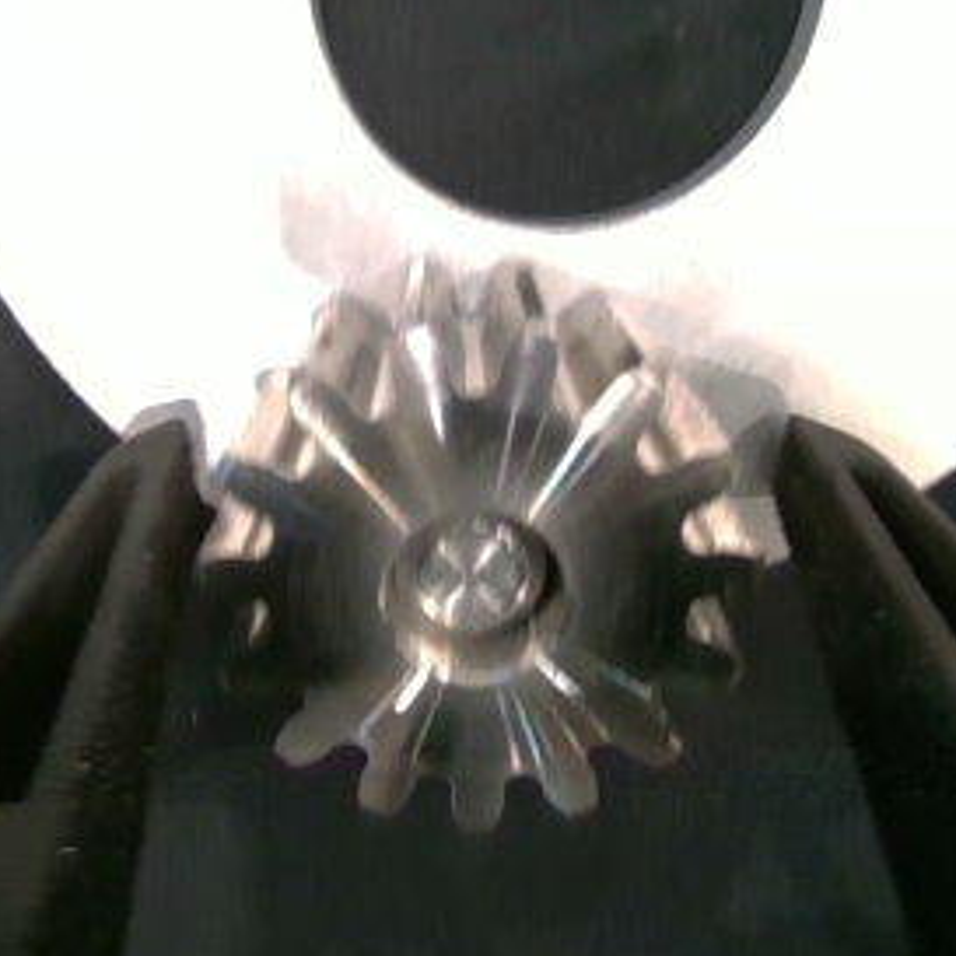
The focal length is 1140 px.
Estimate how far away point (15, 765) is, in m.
0.085
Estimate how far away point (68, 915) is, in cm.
7.5
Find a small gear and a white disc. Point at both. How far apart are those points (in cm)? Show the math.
Small gear: at (485, 544), depth: about 10.6 cm
White disc: at (905, 257), depth: about 11.9 cm
Offset in the image plane: about 5.4 cm
Depth offset = 11.9 - 10.6 = 1.3 cm
Distance = sqrt(offset in the image plane^2 + depth offset^2) = sqrt(5.4^2 + 1.3^2) = 5.6 cm
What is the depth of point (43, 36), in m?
0.116
